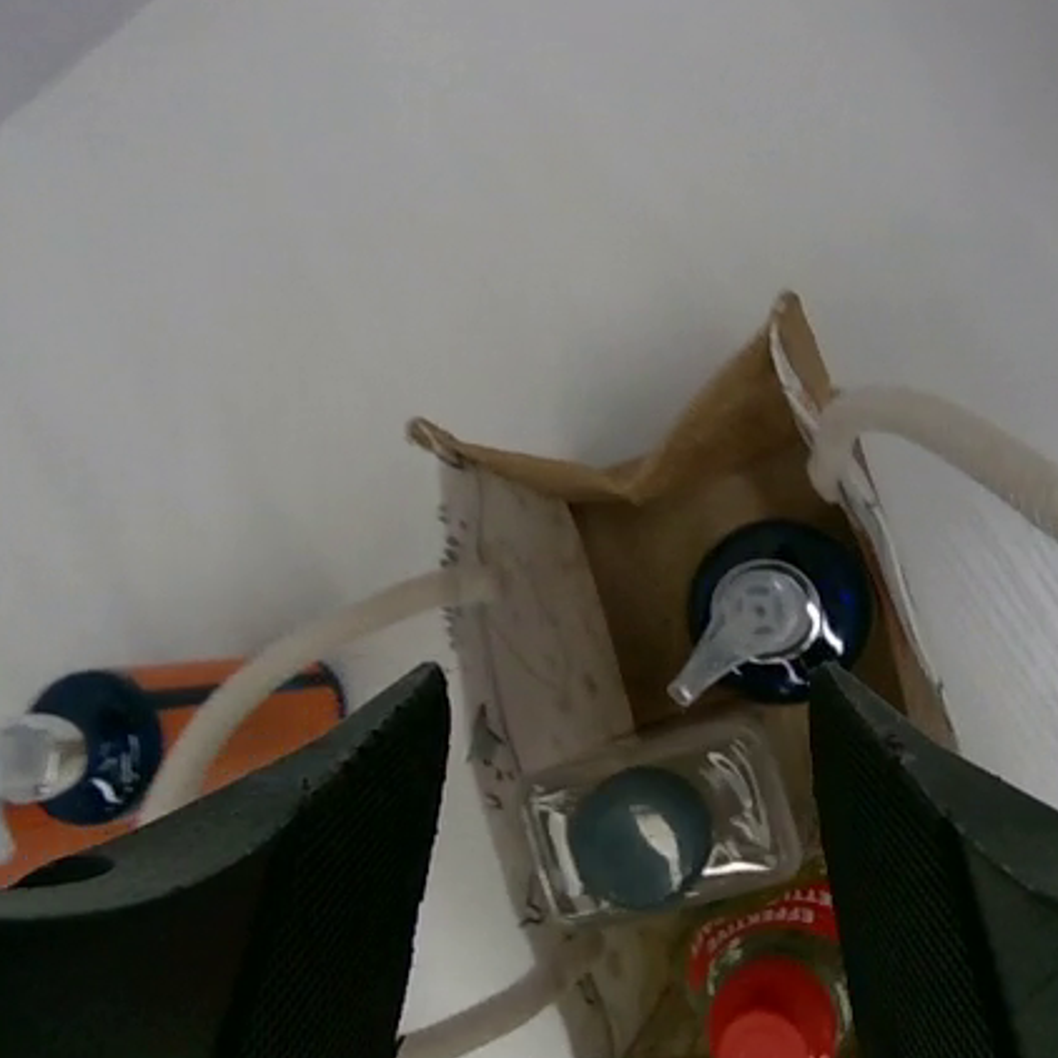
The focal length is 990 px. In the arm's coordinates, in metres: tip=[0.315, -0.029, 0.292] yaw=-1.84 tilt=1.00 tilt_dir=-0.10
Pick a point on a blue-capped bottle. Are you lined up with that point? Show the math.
Blue-capped bottle: pixel (780, 597)
Going straight down, the gripper lands at: (739, 663)
Offset right in the picture ≈ 0.011 m
Offset up in the picture ≈ 0.017 m
Picture right, in the arm's axes = (cos(yaw), sin(yaw)) = (cos(-1.84), sin(-1.84)) = (-0.266, -0.964)
Picture up, in the arm's axes = (-sin(yaw), cos(yaw)) = (0.964, -0.266)
Move = offset right × picture right + offset up × picture up = 0.011 × (-0.266, -0.964) + 0.017 × (0.964, -0.266) = (0.013, -0.015) m
New position = tip + move = (0.315, -0.029) + (0.013, -0.015) = (0.328, -0.044) m
Length of the move = √(0.013² + (-0.015)²) = 0.01985 m
Lined up (within 0.02 m)? 0.01985 < 0.02, so yes
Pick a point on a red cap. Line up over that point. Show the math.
Red cap: pixel (775, 1016)
Going straight down, the gripper lands at: (739, 663)
Offset right in the picture ≈ 0.012 m
Offset up in the picture ≈ -0.079 m
Picture right, in the arm's axes = (cos(yaw), sin(yaw)) = (cos(-1.84), sin(-1.84)) = (-0.266, -0.964)
Picture up, in the arm's axes = (-sin(yaw), cos(yaw)) = (0.964, -0.266)
Move = offset right × picture right + offset up × picture up = 0.012 × (-0.266, -0.964) + (-0.079) × (0.964, -0.266) = (-0.079, 0.009) m
New position = tip + move = (0.315, -0.029) + (-0.079, 0.009) = (0.236, -0.020) m
Length of the move = √((-0.079)² + 0.009²) = 0.080 m
Lined up before the move (within 0.02 m)? 0.080 ≥ 0.02, so no
